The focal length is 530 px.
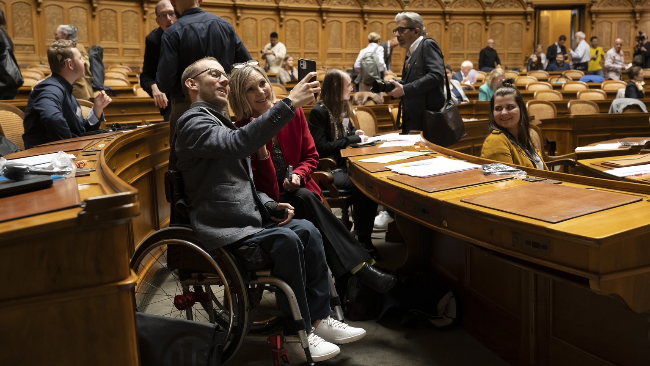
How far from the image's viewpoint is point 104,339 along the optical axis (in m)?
1.12

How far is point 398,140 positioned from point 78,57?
78.2 inches

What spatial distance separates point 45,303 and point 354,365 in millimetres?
1299

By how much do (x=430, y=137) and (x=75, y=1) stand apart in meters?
8.92

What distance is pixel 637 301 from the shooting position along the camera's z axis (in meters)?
1.33

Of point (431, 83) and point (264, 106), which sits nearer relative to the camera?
point (264, 106)

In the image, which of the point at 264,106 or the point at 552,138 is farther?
the point at 552,138

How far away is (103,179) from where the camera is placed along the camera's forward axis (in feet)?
4.66

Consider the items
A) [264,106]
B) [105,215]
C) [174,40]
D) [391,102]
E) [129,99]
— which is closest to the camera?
[105,215]

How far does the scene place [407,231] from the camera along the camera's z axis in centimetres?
271

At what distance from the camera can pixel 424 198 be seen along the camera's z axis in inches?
72.9

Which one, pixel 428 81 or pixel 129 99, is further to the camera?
pixel 129 99

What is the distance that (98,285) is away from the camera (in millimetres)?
1097

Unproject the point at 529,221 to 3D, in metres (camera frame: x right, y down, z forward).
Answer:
(0.55, 0.10, 1.41)

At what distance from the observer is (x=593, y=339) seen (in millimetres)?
1678

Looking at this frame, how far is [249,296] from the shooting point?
1.79m

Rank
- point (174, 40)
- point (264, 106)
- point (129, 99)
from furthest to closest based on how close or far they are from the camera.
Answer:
point (129, 99) → point (174, 40) → point (264, 106)

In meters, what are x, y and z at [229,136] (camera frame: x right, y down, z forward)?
(-0.33, -0.16, 1.78)

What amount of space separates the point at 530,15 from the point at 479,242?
13.8 metres

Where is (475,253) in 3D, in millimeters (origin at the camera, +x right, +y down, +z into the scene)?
(647, 303, 2268)

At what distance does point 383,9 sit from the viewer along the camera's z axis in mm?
12859

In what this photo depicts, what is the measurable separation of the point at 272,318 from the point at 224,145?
780 mm

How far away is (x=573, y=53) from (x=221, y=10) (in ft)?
26.4
